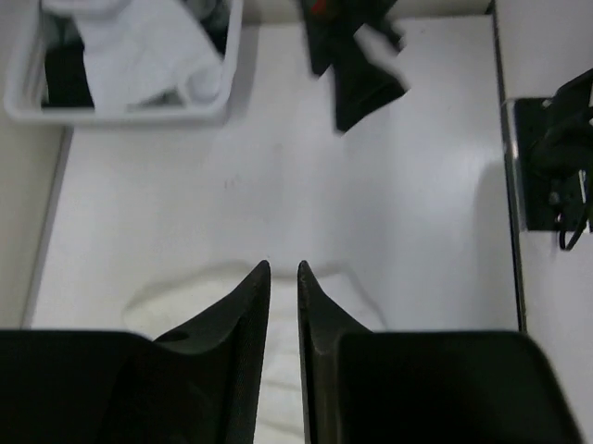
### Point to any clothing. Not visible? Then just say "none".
x=185, y=298

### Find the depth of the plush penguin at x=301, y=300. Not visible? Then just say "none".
none

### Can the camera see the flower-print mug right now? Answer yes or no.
no

